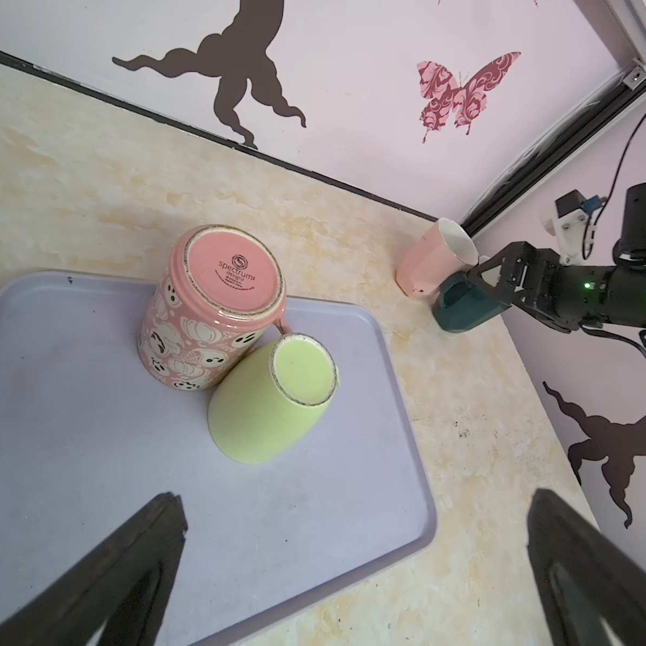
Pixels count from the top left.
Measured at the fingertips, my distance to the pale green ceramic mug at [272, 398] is 16.8 centimeters.
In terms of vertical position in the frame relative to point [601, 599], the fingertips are further up.
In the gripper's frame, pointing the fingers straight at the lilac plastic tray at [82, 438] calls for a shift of 19.0 centimeters left and 10.4 centimeters down.
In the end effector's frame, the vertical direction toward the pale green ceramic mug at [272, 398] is down.
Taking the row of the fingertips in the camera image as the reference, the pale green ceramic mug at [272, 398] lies above it.
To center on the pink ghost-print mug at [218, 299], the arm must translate left.
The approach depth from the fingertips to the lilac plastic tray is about 12.7 centimeters.
